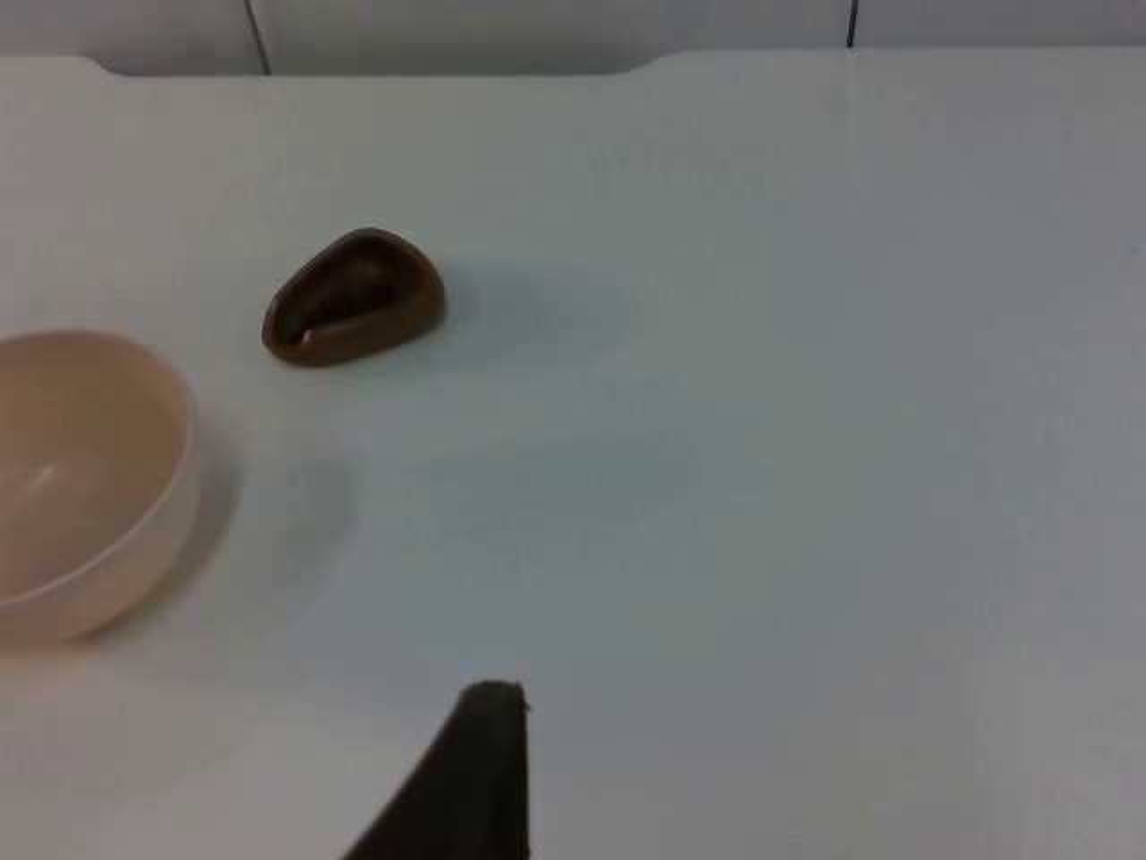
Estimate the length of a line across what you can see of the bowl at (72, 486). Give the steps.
Actual size ≈ 13.0 cm
Opposite edges: (101, 334), (101, 626)
Size in the image = 626 − 334 = 292 px
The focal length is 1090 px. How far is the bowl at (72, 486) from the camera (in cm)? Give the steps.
Depth = focal length × actual size ÷ size in the image = 1090 × 13.0 ÷ 292 = 48.5 cm
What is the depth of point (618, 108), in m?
0.695
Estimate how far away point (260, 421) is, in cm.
53.4
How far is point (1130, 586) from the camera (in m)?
0.447
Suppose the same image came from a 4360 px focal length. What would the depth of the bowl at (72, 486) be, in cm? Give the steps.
Depth = focal length × actual size ÷ size in the image = 4360 × 13.0 ÷ 292 = 194.1 cm
